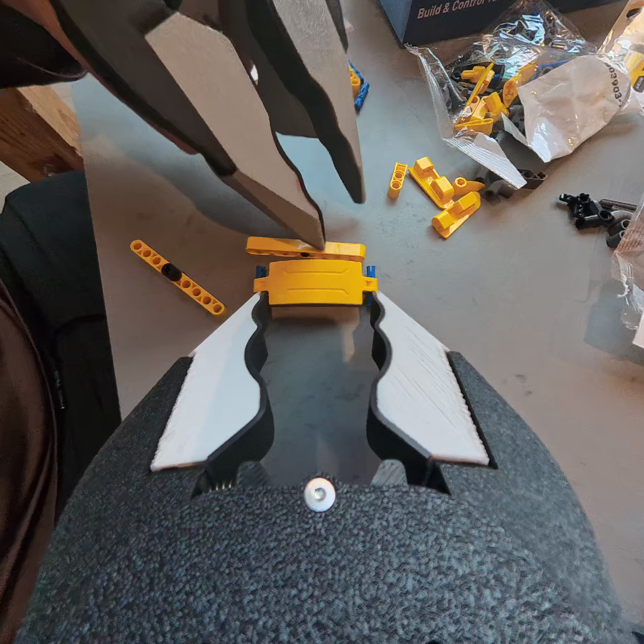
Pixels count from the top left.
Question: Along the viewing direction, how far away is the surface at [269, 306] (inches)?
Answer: I'd estimate 6.2 in.

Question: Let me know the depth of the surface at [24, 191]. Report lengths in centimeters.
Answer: Approximately 30.2 cm.

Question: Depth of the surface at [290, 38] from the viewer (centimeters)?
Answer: Roughly 10.2 cm.

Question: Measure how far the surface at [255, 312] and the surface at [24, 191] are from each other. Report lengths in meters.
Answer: I'd say 0.384 m.

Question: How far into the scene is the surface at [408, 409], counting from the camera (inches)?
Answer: It's about 2.9 in away.

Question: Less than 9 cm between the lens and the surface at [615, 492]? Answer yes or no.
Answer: No.

